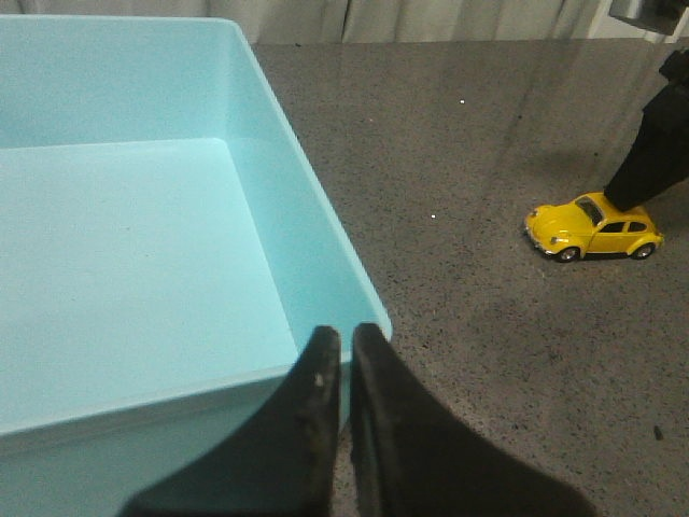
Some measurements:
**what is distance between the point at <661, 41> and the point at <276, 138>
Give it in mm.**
approx 850 mm

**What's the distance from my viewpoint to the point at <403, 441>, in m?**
Around 0.069 m.

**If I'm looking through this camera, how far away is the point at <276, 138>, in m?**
Somewhere near 0.320 m.

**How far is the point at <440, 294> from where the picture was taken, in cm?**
Approximately 37.1 cm.

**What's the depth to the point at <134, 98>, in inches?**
The camera is 16.4 in from the point at <134, 98>.

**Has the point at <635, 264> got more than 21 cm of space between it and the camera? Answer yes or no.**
Yes

